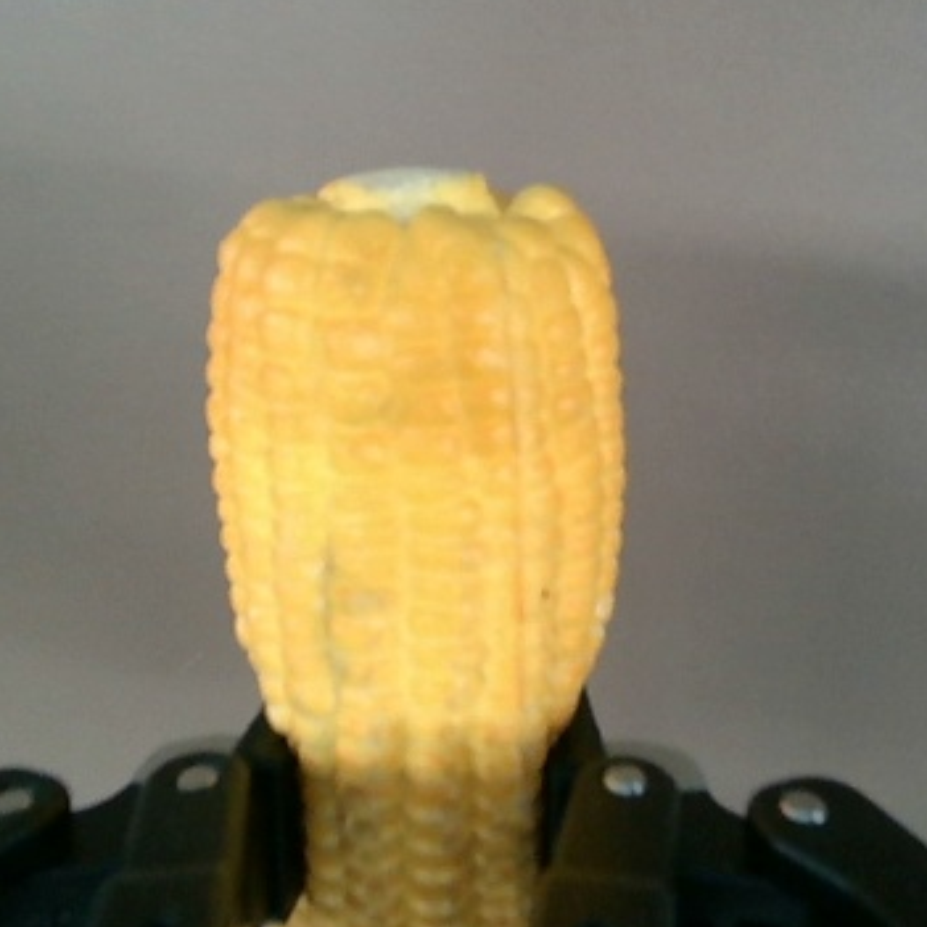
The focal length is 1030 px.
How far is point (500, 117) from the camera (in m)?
0.288
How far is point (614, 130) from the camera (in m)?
0.288
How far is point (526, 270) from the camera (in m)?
0.108
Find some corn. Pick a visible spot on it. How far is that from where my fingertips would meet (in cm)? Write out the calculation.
Where the fingertips would meet: pixel (443, 701), depth ≈ 16.4 cm
Corn: pixel (413, 410), depth ≈ 10.3 cm
Forward = object depth − fingertip depth = 10.3 − 16.4 = -6.1 cm
Right of the fingertips ≈ 0.1 cm
Down from the fingertips ≈ -5.2 cm
Straight-line distance = √(forward² + right² + down²) = √((-6.1)² + 0.1² + (-5.2)²) = 8.0 cm
